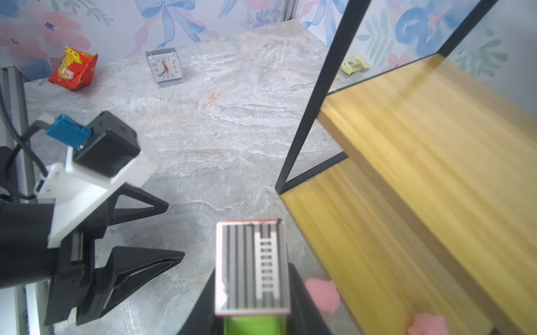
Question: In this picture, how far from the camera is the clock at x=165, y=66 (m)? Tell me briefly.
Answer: The depth of the clock at x=165, y=66 is 0.380 m.

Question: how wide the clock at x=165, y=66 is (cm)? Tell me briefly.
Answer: Width-wise, the clock at x=165, y=66 comes in at 5.9 cm.

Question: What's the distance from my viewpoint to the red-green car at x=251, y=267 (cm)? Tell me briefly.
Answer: The red-green car at x=251, y=267 lies at roughly 6.6 cm from the camera.

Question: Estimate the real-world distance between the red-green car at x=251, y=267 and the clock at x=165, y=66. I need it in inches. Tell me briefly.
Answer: The estimated distance from the clock at x=165, y=66 to the red-green car at x=251, y=267 is 16.7 in.

